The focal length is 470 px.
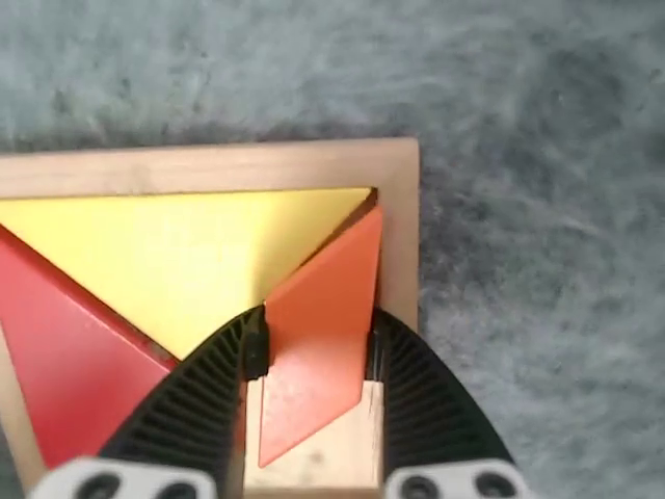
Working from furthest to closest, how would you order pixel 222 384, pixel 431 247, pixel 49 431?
pixel 49 431
pixel 431 247
pixel 222 384

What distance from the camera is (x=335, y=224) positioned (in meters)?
0.12

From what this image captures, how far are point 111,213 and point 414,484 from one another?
0.10m

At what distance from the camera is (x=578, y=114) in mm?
108

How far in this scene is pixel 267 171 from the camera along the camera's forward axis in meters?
0.12

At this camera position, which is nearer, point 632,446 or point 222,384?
point 222,384

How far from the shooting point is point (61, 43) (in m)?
0.11

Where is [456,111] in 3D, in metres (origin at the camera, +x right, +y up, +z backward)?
(0.027, 0.032, -0.109)

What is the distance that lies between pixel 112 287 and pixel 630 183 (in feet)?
0.45

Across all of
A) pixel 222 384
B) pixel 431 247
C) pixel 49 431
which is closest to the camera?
pixel 222 384

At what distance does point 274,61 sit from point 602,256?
94 mm

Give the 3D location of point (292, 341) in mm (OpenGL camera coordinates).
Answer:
(-12, -23, -116)

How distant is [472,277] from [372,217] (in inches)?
1.41

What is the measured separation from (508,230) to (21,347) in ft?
0.46

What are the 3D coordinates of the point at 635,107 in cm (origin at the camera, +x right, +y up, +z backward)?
(6.7, 3.2, -10.7)

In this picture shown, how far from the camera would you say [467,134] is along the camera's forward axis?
0.364 ft

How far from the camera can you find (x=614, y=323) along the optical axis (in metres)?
0.13

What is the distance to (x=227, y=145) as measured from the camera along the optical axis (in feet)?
0.38

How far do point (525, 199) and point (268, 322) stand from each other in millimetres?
70

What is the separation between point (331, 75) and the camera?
10.9cm

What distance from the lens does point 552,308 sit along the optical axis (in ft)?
0.41

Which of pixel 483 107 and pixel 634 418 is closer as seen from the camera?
pixel 483 107

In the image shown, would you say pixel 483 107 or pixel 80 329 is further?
pixel 80 329
